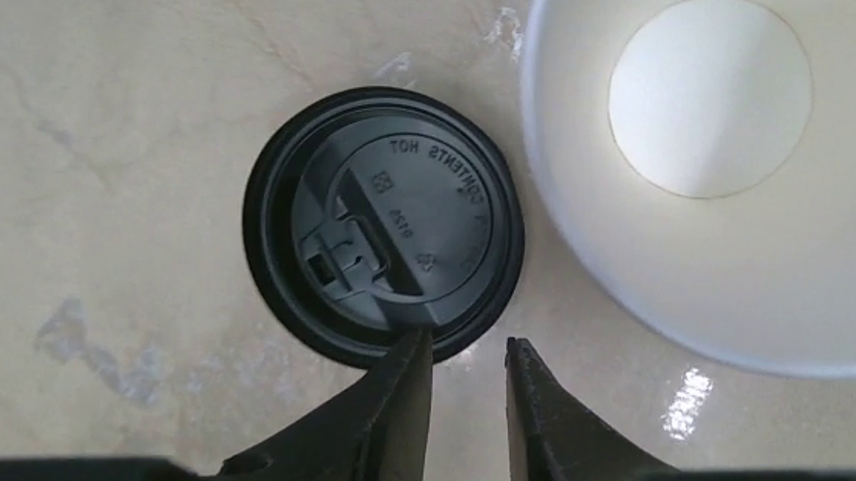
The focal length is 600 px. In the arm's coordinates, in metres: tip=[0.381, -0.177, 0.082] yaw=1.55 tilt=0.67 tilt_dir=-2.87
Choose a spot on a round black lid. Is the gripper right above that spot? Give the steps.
Round black lid: pixel (384, 230)
Spot straight below the gripper: (512, 289)
Error right in the picture ≈ -0.045 m
Error up in the picture ≈ 0.019 m
Picture right, in the arm's axes = (cos(yaw), sin(yaw)) = (cos(1.55), sin(1.55)) = (0.021, 1.000)
Picture up, in the arm's axes = (-sin(yaw), cos(yaw)) = (-1.000, 0.021)
Move = error right × picture right + error up × picture up = -0.045 × (0.021, 1.000) + 0.019 × (-1.000, 0.021) = (-0.020, -0.045) m
New position = tip + move = (0.381, -0.177) + (-0.020, -0.045) = (0.361, -0.222) m
Distance to move = √((-0.020)² + (-0.045)²) = 0.049 m
Lined up (within 0.02 m)? 0.049 ≥ 0.02, so no
